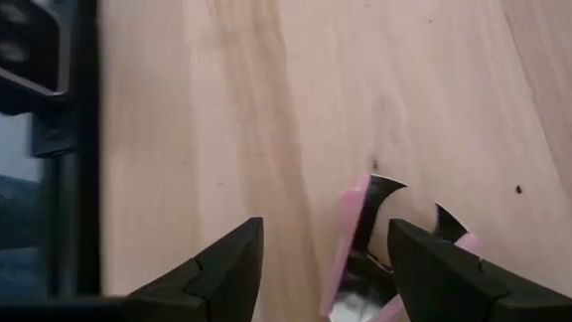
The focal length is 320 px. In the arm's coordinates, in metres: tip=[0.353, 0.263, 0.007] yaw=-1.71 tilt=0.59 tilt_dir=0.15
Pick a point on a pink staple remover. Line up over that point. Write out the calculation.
Pink staple remover: pixel (365, 258)
Going straight down, the gripper lands at: (334, 234)
Gap right in the picture ≈ 0.011 m
Gap up in the picture ≈ -0.009 m
Picture right, in the arm's axes = (cos(yaw), sin(yaw)) = (cos(-1.71), sin(-1.71)) = (-0.139, -0.990)
Picture up, in the arm's axes = (-sin(yaw), cos(yaw)) = (0.990, -0.139)
Move = gap right · picture right + gap up · picture up = 0.011 · (-0.139, -0.990) + (-0.009) · (0.990, -0.139) = (-0.010, -0.010) m
New position = tip + move = (0.353, 0.263) + (-0.010, -0.010) = (0.343, 0.253) m
Length of the move = √((-0.010)² + (-0.010)²) = 0.014 m
Lined up before moving (within 0.02 m)? 0.014 < 0.02, so yes
